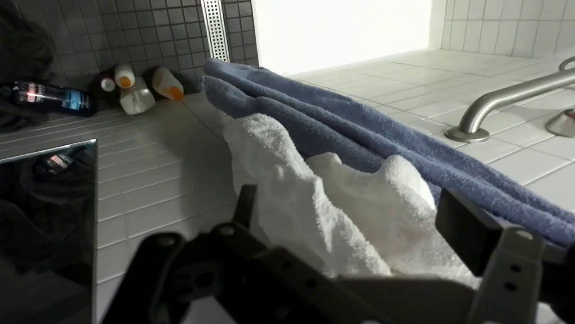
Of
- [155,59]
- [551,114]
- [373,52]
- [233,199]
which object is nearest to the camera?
[233,199]

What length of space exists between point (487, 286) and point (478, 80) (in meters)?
1.05

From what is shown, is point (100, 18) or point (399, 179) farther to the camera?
point (100, 18)

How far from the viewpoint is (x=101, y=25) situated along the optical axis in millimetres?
1004

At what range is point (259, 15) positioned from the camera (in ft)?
3.77

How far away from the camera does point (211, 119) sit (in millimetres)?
863

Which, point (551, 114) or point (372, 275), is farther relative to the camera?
point (551, 114)

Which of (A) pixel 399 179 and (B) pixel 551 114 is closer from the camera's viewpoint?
(A) pixel 399 179

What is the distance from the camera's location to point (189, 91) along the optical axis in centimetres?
116.4

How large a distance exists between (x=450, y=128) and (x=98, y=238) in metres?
0.62

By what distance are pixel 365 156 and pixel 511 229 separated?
239 mm

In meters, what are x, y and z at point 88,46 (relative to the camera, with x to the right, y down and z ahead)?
(-0.607, -0.354, 1.006)

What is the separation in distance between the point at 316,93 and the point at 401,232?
0.33 m

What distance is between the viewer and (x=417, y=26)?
142.9cm

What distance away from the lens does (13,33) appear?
92.1 centimetres

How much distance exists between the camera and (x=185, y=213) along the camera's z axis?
0.48m

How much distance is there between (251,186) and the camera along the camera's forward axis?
148 millimetres

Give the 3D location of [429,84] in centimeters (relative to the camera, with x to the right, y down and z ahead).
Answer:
(41.2, -22.5, 96.0)

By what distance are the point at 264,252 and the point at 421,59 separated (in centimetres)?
137.7

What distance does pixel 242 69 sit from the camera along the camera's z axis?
0.69m

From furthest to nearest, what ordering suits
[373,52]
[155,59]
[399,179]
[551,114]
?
[373,52] > [155,59] > [551,114] > [399,179]

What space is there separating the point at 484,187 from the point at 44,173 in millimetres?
1072

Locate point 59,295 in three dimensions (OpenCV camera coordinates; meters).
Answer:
(-0.813, 0.477, 1.176)
